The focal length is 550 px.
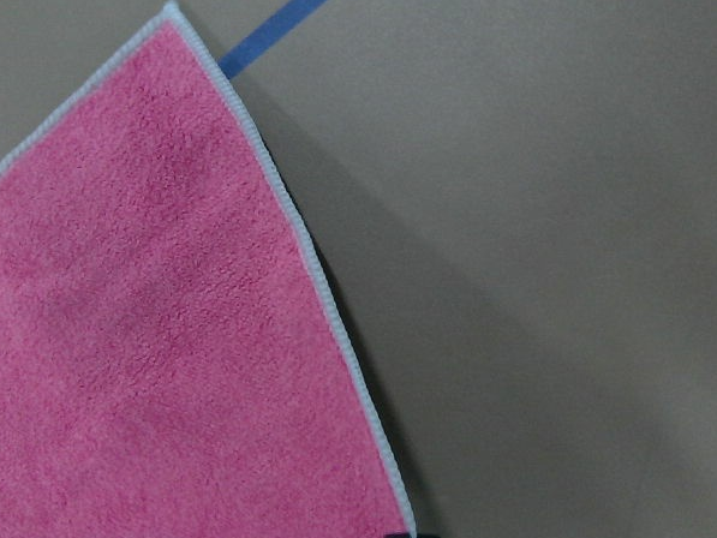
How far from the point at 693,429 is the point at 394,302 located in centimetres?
11.4

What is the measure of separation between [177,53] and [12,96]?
9.0 centimetres

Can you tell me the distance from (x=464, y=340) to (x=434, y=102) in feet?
0.300

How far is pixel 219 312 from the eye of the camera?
0.760ft

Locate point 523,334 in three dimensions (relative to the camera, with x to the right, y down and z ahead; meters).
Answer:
(0.061, 0.024, 0.205)

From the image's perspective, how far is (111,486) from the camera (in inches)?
9.82

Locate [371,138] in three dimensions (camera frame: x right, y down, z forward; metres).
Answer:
(0.005, -0.051, 0.218)

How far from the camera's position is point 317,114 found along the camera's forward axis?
0.732 ft

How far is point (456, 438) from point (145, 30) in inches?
8.47

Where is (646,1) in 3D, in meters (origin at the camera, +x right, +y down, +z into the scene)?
(0.101, -0.094, 0.191)

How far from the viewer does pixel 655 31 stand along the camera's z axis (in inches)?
7.51

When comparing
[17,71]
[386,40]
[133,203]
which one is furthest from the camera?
[17,71]

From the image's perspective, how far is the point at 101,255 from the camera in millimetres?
244

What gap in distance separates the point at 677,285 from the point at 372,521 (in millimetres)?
139

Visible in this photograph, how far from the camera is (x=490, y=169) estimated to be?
20.6 cm

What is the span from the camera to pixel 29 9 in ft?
0.848

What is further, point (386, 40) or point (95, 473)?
point (95, 473)

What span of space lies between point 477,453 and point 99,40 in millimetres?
239

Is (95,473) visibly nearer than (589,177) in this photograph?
No

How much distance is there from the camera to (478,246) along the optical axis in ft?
0.683

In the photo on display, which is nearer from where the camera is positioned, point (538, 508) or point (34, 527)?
point (538, 508)

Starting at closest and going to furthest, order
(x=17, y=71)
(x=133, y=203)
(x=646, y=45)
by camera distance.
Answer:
(x=646, y=45) → (x=133, y=203) → (x=17, y=71)

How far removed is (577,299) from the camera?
0.655 ft
